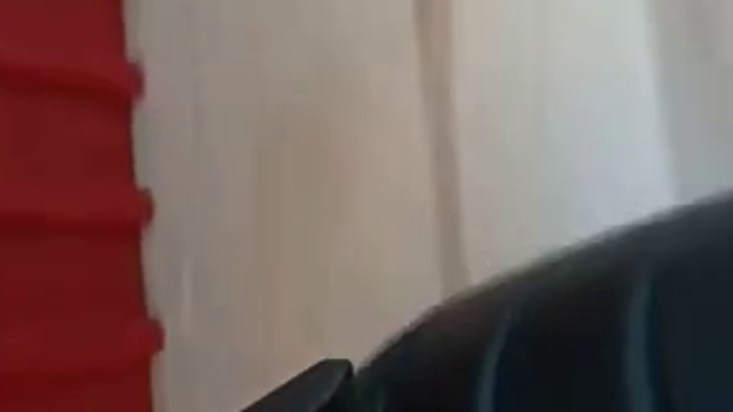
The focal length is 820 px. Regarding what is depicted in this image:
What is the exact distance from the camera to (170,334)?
0.659 feet

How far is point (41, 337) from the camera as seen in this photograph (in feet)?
0.598

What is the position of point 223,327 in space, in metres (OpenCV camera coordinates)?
(-0.031, 0.027, 0.190)

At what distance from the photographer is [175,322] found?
0.655 ft

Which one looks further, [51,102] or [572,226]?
[51,102]

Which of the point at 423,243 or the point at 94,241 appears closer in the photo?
the point at 423,243

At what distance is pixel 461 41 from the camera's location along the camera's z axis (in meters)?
0.155

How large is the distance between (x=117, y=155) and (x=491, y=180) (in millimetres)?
101

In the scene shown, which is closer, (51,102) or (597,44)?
(597,44)

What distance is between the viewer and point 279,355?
179 mm

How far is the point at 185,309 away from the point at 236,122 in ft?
0.148

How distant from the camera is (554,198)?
141 millimetres

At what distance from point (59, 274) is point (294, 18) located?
0.247 feet

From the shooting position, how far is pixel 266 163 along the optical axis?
0.185 m

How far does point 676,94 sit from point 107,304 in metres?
0.134

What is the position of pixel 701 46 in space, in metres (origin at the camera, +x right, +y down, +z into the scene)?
(0.054, -0.026, 0.126)

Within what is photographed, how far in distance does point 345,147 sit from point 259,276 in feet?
0.116

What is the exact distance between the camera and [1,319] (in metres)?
0.177

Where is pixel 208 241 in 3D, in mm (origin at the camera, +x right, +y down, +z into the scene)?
(-35, 8, 195)

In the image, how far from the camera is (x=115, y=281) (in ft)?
0.656
